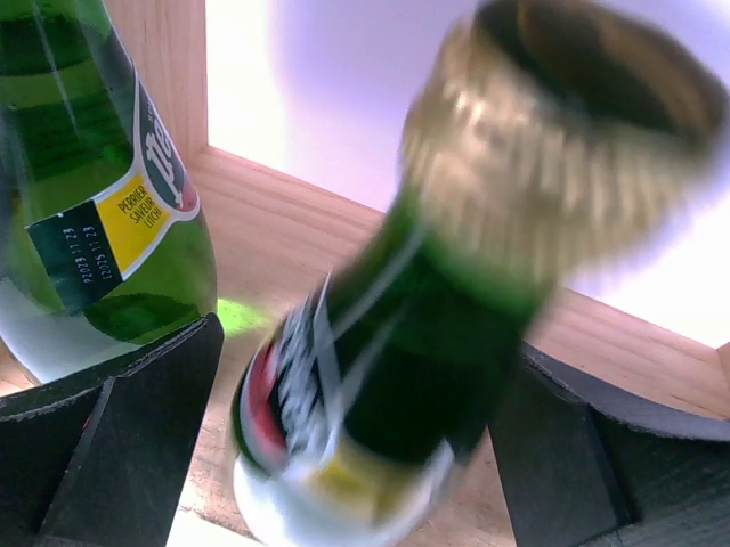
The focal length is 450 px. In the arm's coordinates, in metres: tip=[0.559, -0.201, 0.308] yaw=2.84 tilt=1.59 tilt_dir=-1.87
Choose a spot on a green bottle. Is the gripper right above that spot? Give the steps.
Green bottle: at (110, 268)
Spot straight below the gripper: (307, 413)
Offset right in the image ≈ -0.066 m
Offset up in the image ≈ -0.012 m, after correcting for the viewing angle (in raw pixels, the point is above the landing spot)
Image right, in the arm's axes = (cos(yaw), sin(yaw)) = (cos(2.84), sin(2.84)) = (-0.955, 0.297)
Image up, in the arm's axes = (-sin(yaw), cos(yaw)) = (-0.297, -0.955)
Move = offset right × image right + offset up × image up = -0.066 × (-0.955, 0.297) + (-0.012) × (-0.297, -0.955) = (0.067, -0.008) m
Target = tip + move = (0.559, -0.201) + (0.067, -0.008) = (0.626, -0.209) m
Distance to move = √(0.067² + (-0.008)²) = 0.067 m
Lined up (within 0.02 m)? 0.067 ≥ 0.02, so no
